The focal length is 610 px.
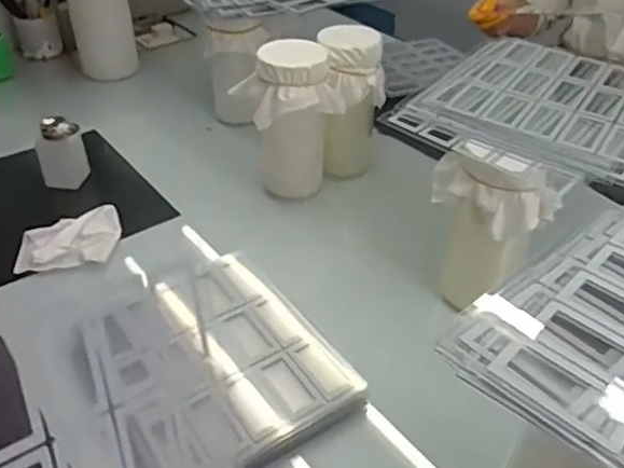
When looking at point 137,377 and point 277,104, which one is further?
point 277,104

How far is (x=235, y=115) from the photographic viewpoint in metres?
1.122

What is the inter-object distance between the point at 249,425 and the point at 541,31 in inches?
44.90

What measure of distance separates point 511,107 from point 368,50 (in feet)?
0.807

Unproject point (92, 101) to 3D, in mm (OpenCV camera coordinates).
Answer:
(-444, -266, 1226)

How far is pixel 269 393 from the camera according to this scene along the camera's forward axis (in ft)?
2.078

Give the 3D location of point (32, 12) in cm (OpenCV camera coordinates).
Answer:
(-63.0, -50.0, 136.7)

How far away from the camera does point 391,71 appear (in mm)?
1321

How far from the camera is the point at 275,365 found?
664 mm

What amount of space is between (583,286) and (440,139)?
0.297 m

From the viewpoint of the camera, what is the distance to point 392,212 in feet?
3.426

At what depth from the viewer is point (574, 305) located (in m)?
0.415

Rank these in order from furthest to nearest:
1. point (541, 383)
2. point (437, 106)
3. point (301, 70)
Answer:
1. point (301, 70)
2. point (437, 106)
3. point (541, 383)

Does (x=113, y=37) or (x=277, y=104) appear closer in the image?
(x=277, y=104)

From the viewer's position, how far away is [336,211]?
1034 millimetres

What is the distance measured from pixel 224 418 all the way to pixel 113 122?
0.742m

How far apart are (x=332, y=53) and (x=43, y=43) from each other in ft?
2.779

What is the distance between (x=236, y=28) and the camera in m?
1.030

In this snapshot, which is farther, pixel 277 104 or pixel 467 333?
pixel 277 104

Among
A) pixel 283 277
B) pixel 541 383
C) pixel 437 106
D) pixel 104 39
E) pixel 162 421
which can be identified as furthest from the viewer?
pixel 104 39

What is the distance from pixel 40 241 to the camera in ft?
2.785

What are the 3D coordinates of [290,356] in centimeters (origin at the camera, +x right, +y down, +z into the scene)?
(-2.4, 13.5, 67.6)

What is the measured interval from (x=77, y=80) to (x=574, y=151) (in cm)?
105.9
